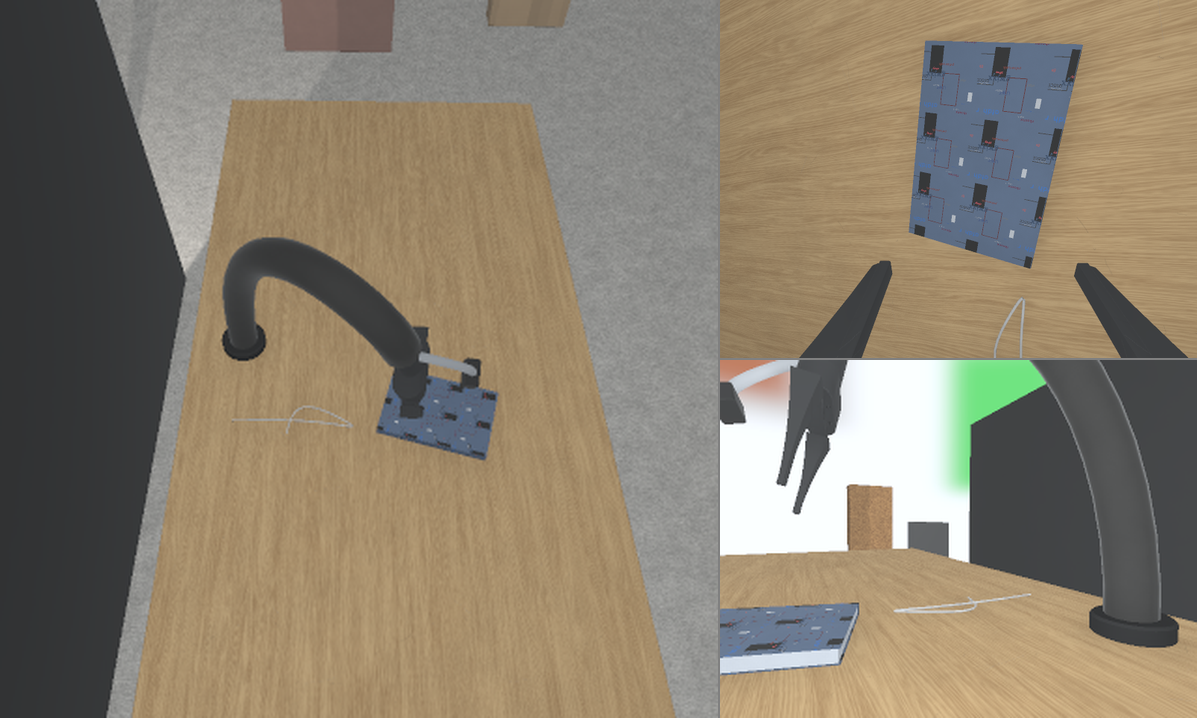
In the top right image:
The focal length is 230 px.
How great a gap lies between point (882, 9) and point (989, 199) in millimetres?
242

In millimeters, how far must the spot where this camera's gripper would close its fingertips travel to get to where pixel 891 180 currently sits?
213

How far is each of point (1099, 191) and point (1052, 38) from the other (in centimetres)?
14.8

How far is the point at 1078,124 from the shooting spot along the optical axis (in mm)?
213

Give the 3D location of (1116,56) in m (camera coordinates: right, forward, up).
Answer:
(0.135, 0.195, 0.105)

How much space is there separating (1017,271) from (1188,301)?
15.4 centimetres

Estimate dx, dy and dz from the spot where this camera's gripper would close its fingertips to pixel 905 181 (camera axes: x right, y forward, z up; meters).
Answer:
(-0.077, 0.178, 0.039)

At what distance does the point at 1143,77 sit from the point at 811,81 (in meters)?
0.371

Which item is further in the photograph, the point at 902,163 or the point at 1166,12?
the point at 902,163

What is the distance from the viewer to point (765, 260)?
1.348 ft

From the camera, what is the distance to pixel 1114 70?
197 millimetres

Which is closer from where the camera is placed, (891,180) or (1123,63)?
(1123,63)

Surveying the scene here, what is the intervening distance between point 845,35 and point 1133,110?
1.048ft

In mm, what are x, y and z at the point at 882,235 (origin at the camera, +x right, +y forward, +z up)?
(-105, 314, -78)

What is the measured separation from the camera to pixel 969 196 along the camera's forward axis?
245mm

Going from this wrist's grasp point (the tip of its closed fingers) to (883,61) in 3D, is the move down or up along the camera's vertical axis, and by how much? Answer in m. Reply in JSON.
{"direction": "up", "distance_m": 0.178}

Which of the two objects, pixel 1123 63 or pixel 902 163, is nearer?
pixel 1123 63

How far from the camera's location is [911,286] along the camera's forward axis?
313 mm

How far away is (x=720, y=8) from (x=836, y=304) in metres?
0.478

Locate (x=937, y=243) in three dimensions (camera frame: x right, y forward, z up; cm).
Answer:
(-2.7, 28.7, -8.2)

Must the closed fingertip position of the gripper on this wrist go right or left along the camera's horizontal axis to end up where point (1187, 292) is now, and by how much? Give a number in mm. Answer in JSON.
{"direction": "right", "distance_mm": 199}

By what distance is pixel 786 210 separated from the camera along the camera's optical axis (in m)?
0.368

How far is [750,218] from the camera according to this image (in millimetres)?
403

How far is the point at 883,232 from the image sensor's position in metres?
0.312

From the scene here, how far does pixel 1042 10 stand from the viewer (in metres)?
0.206
